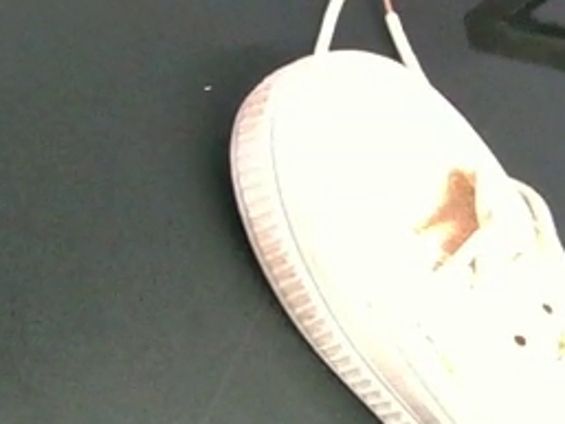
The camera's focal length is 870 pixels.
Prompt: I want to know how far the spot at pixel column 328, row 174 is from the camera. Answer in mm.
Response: Approximately 284 mm.

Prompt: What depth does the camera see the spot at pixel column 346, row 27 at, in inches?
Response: Approximately 14.9 in.

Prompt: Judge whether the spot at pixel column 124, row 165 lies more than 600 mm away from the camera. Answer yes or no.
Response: No.

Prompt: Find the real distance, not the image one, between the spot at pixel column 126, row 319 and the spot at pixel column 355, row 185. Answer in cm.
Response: Approximately 8.7 cm.

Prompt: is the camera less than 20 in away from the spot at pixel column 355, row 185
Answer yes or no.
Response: Yes.

